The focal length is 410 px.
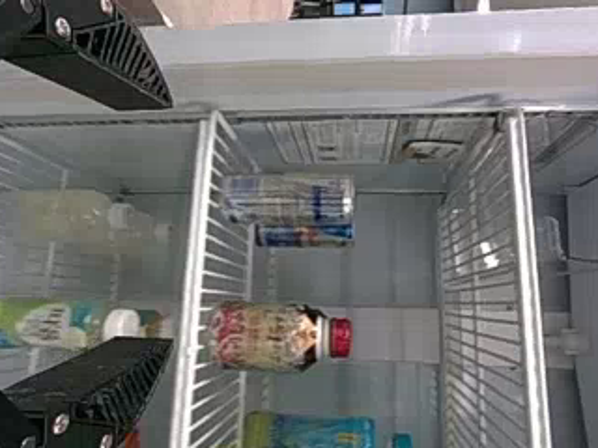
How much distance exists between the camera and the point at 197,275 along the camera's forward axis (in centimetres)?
35.6

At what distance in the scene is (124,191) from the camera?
0.734 metres

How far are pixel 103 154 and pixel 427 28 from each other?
43.7 centimetres

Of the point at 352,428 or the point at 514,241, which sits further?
the point at 352,428

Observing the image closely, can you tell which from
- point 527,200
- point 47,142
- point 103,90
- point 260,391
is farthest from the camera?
point 260,391

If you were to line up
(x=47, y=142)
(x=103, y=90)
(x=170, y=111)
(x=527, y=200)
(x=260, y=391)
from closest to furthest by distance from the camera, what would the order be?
1. (x=103, y=90)
2. (x=527, y=200)
3. (x=170, y=111)
4. (x=47, y=142)
5. (x=260, y=391)

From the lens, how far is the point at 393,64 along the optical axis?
0.324 meters

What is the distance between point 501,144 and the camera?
1.267 feet

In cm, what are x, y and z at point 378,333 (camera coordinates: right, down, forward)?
(12.8, 17.5, 64.5)

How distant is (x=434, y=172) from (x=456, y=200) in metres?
0.051

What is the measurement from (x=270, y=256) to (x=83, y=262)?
0.950ft

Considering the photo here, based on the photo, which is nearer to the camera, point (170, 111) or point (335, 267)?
point (170, 111)

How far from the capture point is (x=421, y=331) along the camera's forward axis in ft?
2.085

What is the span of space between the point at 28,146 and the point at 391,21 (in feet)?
1.532

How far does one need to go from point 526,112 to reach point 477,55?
0.354ft

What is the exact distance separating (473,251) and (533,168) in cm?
15.7

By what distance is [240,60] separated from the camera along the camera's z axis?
0.337 m

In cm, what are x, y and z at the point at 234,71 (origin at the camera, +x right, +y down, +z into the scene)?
(-5.4, -13.0, 34.7)

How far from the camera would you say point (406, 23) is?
1.043 feet

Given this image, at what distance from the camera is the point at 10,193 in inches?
19.35

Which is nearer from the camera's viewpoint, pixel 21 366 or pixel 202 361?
pixel 202 361

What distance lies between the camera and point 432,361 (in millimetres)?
623

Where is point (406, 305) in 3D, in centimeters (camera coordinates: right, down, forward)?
(17.8, 13.4, 66.2)
